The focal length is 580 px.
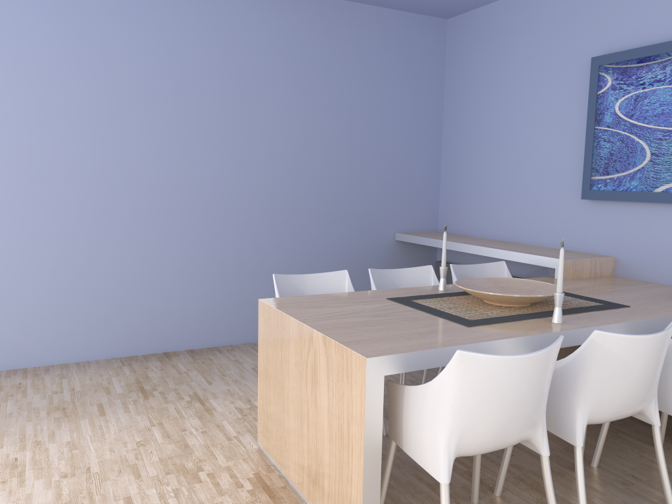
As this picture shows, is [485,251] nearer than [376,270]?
No

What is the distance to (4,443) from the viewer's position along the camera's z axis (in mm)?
2773

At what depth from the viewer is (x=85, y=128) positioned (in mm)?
3852

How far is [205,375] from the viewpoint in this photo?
12.4ft

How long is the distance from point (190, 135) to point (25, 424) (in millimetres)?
2160

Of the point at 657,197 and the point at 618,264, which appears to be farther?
the point at 618,264

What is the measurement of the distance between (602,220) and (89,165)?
134 inches

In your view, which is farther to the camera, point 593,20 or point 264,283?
point 264,283

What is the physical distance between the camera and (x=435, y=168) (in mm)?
5196

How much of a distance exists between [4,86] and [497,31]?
3.52 meters

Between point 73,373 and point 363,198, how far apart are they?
2.55 m

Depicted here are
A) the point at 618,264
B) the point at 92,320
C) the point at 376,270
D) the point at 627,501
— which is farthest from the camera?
the point at 92,320

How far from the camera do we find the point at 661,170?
333cm

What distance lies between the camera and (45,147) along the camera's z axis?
3759mm

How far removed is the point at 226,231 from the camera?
4.38 m

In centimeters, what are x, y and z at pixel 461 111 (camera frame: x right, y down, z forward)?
(106, -119, 496)

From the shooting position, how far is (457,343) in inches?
80.5

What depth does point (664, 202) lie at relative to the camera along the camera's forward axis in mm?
3312

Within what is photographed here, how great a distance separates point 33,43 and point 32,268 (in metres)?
1.43

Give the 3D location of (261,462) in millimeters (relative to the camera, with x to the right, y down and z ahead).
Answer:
(-338, 955, 2642)

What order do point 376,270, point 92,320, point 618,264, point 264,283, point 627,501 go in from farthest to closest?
point 264,283, point 92,320, point 618,264, point 376,270, point 627,501

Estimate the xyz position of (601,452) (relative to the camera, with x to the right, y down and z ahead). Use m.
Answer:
(1.21, 0.92, 2.66)

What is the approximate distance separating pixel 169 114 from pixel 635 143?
119 inches
